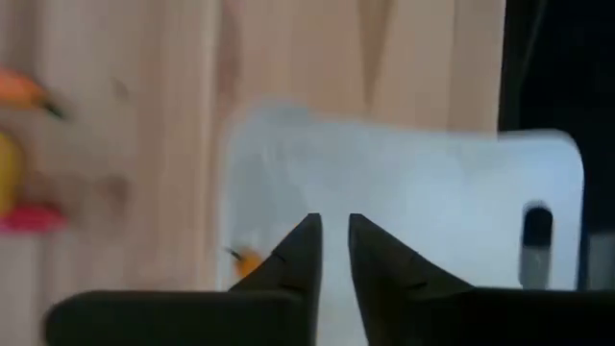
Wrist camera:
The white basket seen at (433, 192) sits 9.3 in from the camera.
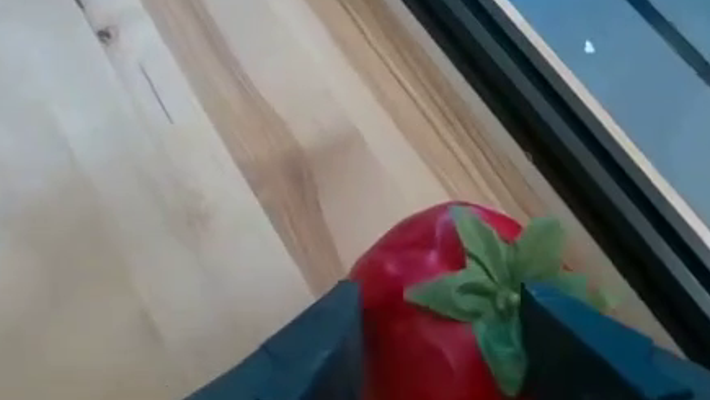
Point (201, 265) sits 6.5 in from the camera.
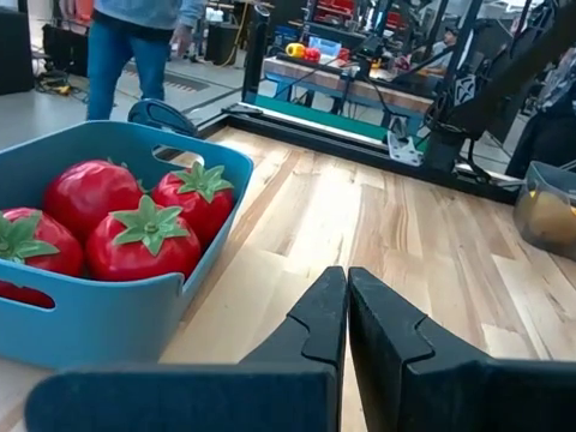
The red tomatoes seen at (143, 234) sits 9.3 in from the camera.
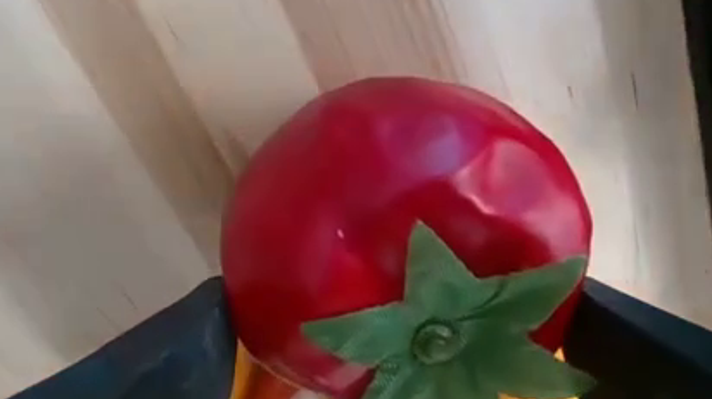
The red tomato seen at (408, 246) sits 3.2 in from the camera.
